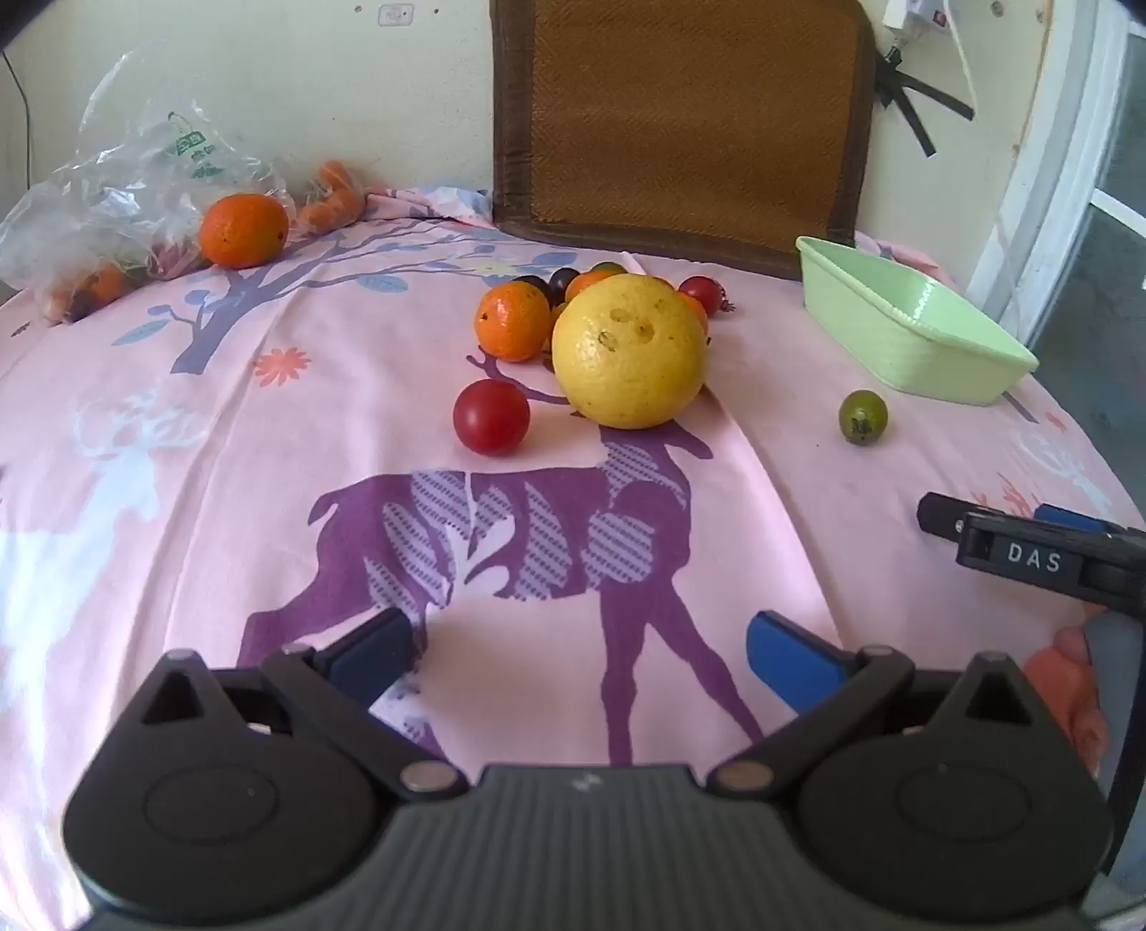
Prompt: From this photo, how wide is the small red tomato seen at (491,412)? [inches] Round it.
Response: Probably around 1 in.

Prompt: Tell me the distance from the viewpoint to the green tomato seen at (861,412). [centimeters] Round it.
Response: It's roughly 24 cm from the lens.

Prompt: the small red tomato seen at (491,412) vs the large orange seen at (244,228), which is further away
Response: It's the large orange.

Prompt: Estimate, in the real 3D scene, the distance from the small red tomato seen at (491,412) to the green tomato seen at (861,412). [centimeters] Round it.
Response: Straight line: 18 cm.

